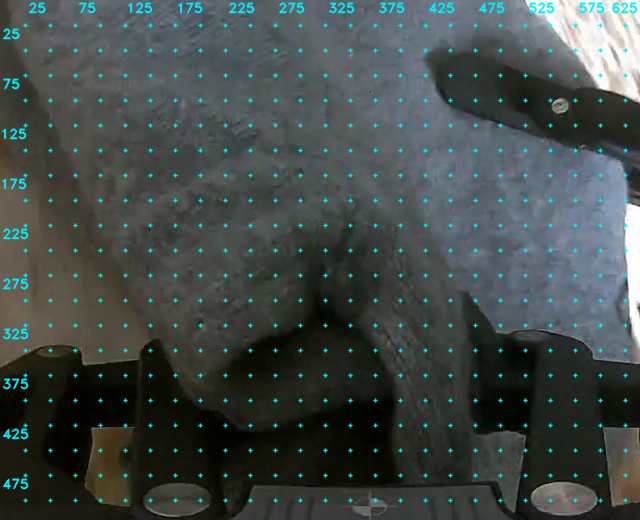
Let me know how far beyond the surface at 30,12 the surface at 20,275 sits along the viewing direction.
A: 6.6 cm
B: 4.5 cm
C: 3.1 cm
C
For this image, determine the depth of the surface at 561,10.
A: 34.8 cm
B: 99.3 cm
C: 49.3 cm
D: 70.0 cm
C
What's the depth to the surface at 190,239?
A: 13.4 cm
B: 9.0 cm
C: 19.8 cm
B
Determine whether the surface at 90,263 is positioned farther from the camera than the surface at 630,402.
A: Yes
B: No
A
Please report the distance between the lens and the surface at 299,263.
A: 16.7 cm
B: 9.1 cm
B
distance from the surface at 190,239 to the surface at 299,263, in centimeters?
1.5 cm
